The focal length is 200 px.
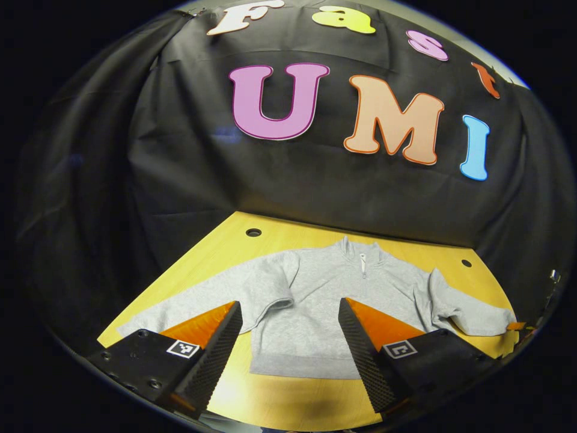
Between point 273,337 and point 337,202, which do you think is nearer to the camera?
point 273,337

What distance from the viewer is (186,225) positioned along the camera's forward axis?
69.2 cm

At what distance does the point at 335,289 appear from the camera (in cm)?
40.0

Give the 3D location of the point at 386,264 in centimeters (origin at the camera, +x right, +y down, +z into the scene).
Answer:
(27.1, 15.2, 47.1)

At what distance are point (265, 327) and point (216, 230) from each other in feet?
1.34

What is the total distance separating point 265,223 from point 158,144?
53.7 cm

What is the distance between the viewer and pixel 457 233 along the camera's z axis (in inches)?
21.27

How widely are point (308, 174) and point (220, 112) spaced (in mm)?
383

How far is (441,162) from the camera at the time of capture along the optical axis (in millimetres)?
459

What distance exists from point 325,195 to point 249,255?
0.32 m

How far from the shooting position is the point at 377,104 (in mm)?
418

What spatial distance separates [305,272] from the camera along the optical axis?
1.490 ft

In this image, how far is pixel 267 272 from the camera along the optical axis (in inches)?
16.13

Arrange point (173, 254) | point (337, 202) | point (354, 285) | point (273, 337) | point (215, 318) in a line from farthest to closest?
point (173, 254), point (337, 202), point (354, 285), point (273, 337), point (215, 318)

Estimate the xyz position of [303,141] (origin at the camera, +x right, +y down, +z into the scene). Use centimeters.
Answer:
(4.4, -25.2, 53.0)

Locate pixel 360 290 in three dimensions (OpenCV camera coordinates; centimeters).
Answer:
(16.6, 19.4, 39.5)

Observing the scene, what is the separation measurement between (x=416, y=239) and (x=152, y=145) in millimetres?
1067

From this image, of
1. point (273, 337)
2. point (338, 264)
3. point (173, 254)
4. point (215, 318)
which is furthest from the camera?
point (173, 254)

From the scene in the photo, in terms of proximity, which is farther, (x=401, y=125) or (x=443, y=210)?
(x=443, y=210)

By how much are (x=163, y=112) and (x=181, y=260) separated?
23.33 inches

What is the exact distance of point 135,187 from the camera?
579 millimetres

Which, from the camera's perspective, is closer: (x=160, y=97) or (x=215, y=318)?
(x=215, y=318)

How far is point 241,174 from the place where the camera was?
2.094 ft
